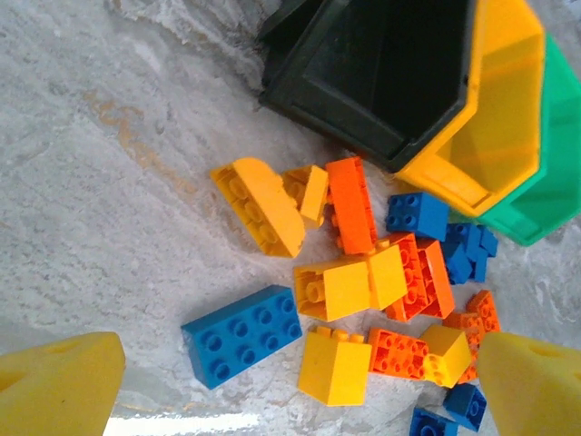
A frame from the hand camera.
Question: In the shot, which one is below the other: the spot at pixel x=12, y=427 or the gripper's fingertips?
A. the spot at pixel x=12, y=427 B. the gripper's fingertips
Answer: A.

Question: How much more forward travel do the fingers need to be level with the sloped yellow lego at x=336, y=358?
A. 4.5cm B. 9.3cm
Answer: B.

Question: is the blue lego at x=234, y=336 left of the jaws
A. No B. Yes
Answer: B.

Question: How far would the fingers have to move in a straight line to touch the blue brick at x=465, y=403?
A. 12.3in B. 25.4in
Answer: A.

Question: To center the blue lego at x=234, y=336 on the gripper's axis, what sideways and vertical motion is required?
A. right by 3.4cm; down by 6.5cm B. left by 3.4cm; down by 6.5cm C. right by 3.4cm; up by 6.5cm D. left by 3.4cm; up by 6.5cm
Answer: B.

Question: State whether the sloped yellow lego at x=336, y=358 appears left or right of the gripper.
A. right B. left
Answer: A.

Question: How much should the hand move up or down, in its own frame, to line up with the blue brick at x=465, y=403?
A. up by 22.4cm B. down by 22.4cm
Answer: B.

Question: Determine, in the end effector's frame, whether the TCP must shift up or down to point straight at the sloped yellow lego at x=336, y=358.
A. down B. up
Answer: A.

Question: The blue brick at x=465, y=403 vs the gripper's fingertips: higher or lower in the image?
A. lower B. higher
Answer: A.

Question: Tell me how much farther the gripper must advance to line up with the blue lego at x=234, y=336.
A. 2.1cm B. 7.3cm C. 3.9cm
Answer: B.

